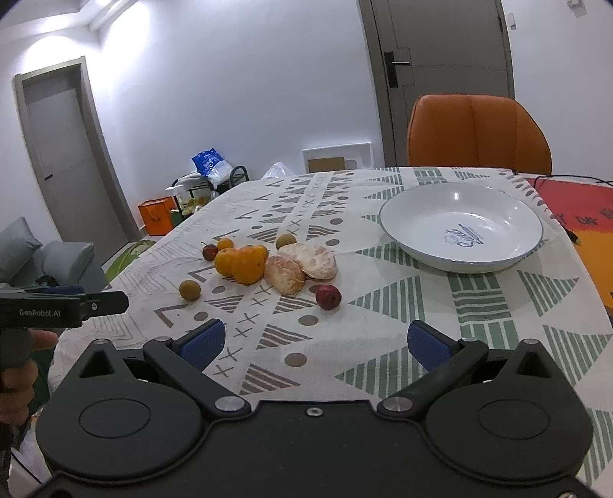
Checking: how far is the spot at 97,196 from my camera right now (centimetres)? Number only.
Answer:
215
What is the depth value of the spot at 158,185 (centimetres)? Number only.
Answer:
234
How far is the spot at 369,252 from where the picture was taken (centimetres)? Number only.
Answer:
34
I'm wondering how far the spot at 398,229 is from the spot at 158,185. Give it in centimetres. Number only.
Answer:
260
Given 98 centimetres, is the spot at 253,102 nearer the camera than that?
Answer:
No.
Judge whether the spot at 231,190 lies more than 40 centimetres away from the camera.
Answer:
Yes.
